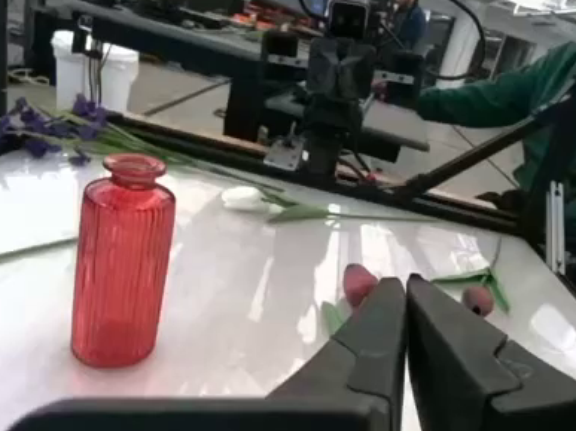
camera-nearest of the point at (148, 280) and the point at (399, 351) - the point at (399, 351)
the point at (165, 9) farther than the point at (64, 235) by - 65.5 centimeters
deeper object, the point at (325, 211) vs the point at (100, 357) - the point at (325, 211)
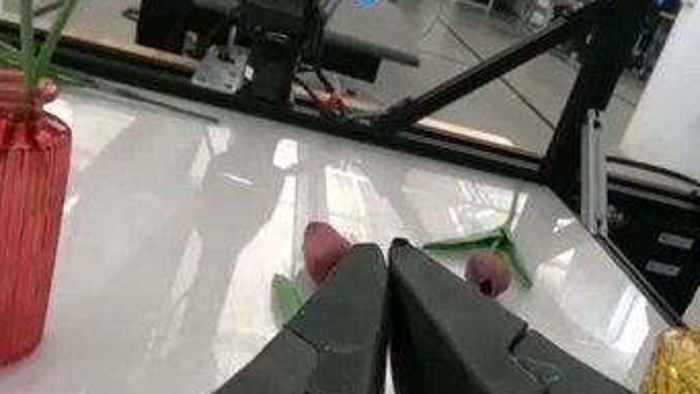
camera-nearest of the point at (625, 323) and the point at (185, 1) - the point at (625, 323)
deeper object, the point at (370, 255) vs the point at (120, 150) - the point at (120, 150)
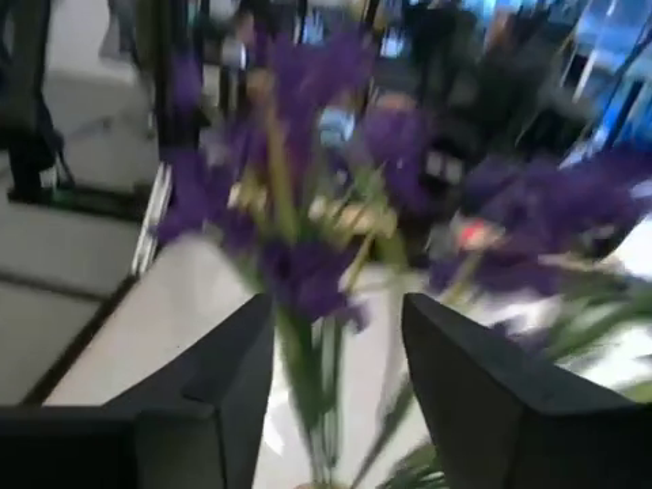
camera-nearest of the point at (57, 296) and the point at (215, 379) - the point at (215, 379)
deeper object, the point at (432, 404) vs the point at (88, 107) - the point at (88, 107)
